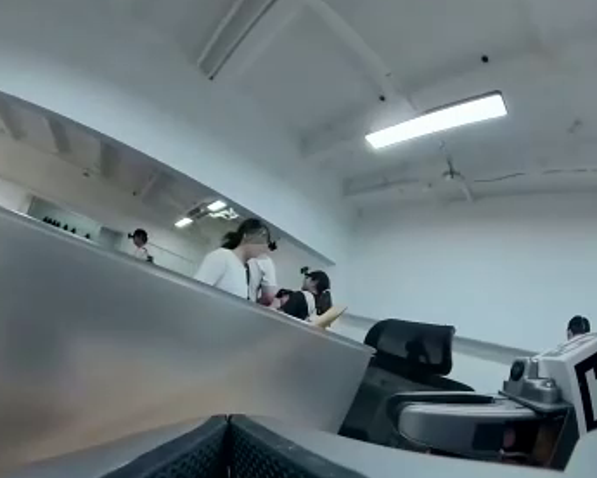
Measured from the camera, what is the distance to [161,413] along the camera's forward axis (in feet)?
0.348

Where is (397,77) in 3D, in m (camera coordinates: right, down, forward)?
(1.147, -1.796, 2.824)

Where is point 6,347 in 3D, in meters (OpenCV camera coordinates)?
(-0.137, 0.046, 0.067)

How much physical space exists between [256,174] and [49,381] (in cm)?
380.4

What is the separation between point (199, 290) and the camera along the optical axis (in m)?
0.124

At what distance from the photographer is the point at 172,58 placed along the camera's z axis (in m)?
2.934

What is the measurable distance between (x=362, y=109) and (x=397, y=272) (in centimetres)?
235.6

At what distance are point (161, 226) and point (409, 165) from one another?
5182mm

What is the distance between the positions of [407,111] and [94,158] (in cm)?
612.4

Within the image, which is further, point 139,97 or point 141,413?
point 139,97

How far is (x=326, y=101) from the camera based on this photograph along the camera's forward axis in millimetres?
3563

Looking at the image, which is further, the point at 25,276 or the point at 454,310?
the point at 454,310

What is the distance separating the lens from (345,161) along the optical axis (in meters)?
4.406

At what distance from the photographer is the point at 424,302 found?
357.2 cm

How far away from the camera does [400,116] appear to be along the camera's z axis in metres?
3.458

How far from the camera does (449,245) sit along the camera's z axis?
366.6cm

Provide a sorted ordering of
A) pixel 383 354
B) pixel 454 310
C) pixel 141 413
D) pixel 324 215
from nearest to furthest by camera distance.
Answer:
pixel 141 413 → pixel 383 354 → pixel 454 310 → pixel 324 215

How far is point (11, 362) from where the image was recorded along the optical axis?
0.220ft

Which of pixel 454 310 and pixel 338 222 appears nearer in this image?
pixel 454 310

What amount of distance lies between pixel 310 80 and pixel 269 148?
1090 millimetres

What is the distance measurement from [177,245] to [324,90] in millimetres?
4517

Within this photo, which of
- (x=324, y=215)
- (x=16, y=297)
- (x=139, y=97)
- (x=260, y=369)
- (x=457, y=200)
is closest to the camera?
(x=16, y=297)

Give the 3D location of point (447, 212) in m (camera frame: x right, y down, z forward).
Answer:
(2.193, -0.441, 3.866)
